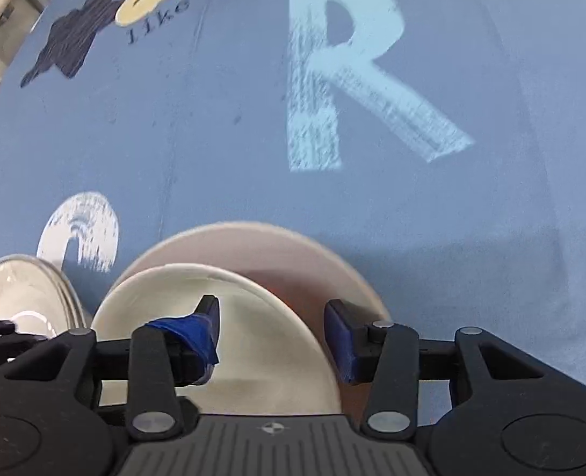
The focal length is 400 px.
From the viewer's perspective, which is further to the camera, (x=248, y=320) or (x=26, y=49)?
(x=26, y=49)

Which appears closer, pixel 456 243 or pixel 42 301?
pixel 456 243

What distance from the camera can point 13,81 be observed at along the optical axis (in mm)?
464

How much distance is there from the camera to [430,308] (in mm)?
195

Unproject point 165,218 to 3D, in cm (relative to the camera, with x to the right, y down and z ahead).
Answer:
(-8.8, -1.3, 26.7)

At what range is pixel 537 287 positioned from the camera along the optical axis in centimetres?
17.9

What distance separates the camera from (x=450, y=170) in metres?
0.22

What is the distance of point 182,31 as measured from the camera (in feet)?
1.14

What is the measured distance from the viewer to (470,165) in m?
0.21

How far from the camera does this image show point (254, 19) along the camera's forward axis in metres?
0.32

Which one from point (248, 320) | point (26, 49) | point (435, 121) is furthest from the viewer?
point (26, 49)

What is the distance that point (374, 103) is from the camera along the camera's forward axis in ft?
0.81

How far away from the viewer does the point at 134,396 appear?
6.2cm

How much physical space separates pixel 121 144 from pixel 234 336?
9.45 inches

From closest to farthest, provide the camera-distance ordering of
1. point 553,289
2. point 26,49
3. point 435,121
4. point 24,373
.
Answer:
point 24,373 < point 553,289 < point 435,121 < point 26,49

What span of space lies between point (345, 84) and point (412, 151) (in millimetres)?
73

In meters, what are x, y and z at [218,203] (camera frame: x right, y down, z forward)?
(-0.048, -0.022, 0.257)

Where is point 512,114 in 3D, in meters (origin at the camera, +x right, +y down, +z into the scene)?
(0.138, -0.074, 0.215)

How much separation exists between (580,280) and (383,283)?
0.11m

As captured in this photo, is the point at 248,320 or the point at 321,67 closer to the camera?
the point at 248,320

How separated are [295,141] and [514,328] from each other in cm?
17.4

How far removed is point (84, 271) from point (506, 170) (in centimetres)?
29.6

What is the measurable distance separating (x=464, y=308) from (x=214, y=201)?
167 mm
